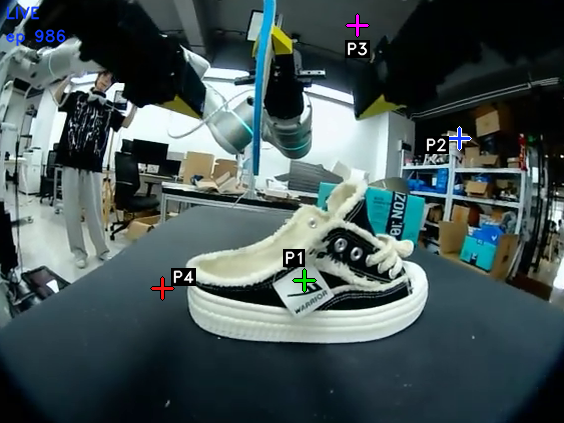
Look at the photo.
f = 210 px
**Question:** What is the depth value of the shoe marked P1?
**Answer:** The camera is 0.149 metres from the shoe marked P1.

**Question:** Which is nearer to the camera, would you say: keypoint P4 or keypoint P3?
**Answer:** Keypoint P4, it seems.

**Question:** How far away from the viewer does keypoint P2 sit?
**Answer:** It's 2.057 metres away.

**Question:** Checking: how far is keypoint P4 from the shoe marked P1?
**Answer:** About 0.150 metres.

